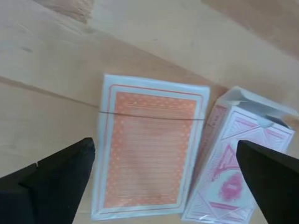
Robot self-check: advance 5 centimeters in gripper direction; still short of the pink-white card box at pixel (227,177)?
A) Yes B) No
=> B
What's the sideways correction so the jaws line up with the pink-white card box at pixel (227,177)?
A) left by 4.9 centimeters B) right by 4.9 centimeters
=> B
